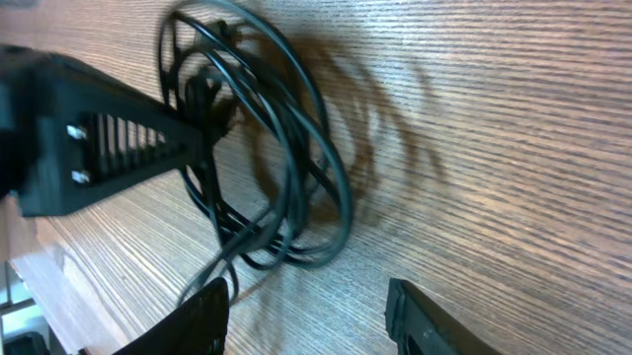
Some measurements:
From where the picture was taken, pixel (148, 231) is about 28.3 centimetres away.
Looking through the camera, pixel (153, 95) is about 25.1 centimetres away.
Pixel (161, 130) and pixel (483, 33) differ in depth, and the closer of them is pixel (483, 33).
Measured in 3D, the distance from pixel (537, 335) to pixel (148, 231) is 28.3 centimetres.
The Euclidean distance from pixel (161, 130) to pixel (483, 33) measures 14.7 centimetres.
